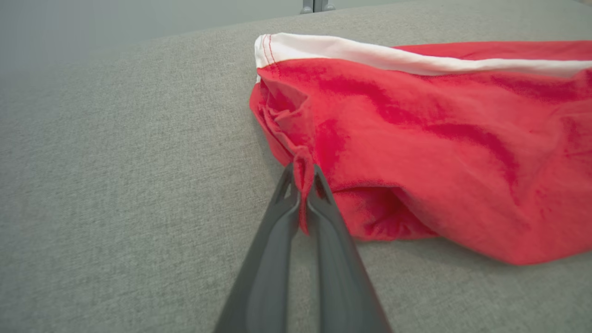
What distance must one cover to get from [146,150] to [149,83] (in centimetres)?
8.3

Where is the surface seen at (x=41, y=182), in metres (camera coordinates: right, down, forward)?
(-0.168, 0.014, 0.142)

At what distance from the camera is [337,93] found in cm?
15.4

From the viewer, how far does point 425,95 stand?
138 millimetres

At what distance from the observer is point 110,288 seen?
4.20 inches

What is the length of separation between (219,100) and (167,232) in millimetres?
107

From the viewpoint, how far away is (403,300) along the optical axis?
0.104 meters

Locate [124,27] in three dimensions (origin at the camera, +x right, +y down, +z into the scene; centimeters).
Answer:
(-40.6, -31.9, 52.0)

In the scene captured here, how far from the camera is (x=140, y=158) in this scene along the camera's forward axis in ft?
0.491

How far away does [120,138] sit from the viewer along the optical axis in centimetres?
16.1

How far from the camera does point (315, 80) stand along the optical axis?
16.2 cm

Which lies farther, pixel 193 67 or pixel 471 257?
pixel 193 67

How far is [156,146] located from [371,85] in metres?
0.151

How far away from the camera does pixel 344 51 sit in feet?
0.572

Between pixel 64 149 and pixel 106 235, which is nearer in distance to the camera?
pixel 106 235

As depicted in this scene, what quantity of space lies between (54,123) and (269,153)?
7.21 inches

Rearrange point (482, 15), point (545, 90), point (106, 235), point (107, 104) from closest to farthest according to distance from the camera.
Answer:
point (106, 235), point (545, 90), point (107, 104), point (482, 15)

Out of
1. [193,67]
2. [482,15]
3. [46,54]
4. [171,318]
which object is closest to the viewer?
[171,318]

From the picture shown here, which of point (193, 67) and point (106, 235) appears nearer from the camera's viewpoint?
point (106, 235)

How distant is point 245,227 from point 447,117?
0.131 metres

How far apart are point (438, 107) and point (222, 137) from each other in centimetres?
13.9

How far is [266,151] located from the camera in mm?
150

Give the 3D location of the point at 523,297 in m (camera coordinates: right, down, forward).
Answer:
(0.112, 0.067, 0.104)
